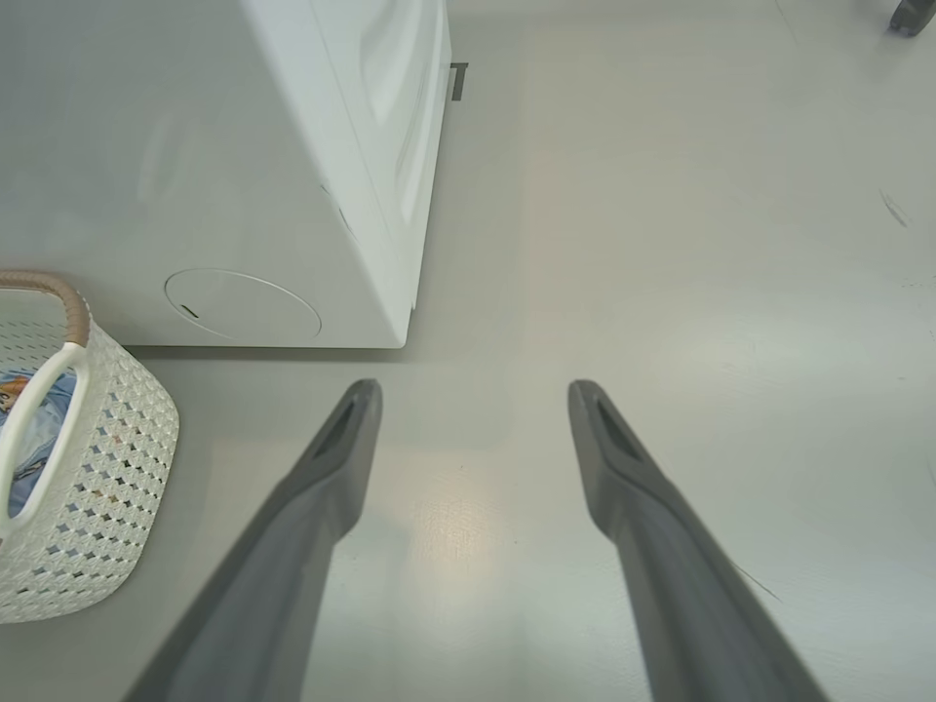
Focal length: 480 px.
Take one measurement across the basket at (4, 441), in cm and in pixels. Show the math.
Physical span ≈ 22.3 cm
Opposite edges: (4, 271), (4, 622)
Apparent span = 622 − 271 = 351 px
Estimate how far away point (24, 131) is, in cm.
21.2
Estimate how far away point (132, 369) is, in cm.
34.1
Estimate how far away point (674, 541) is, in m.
0.065
